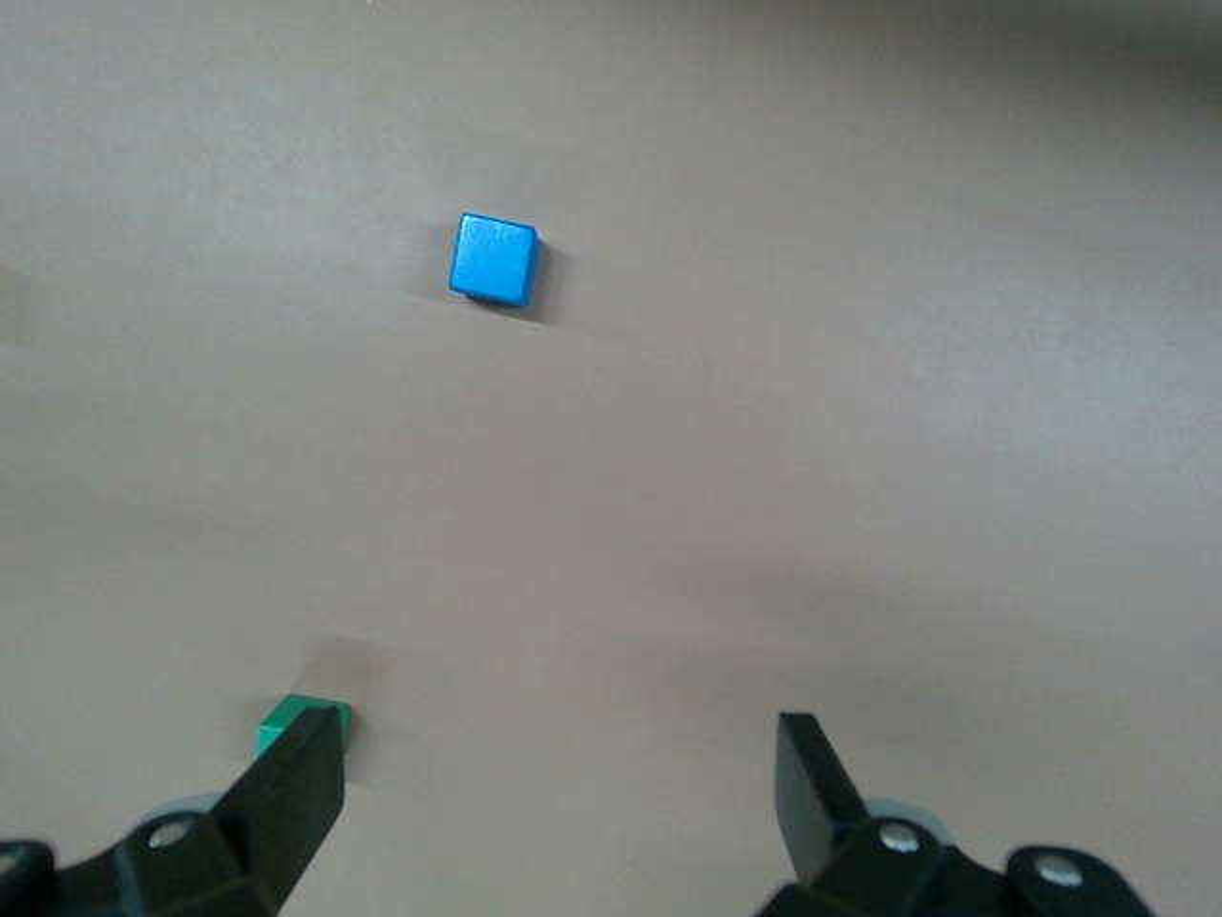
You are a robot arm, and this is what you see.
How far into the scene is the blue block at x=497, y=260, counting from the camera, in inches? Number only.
19.2

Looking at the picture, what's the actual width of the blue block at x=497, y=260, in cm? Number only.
5.7

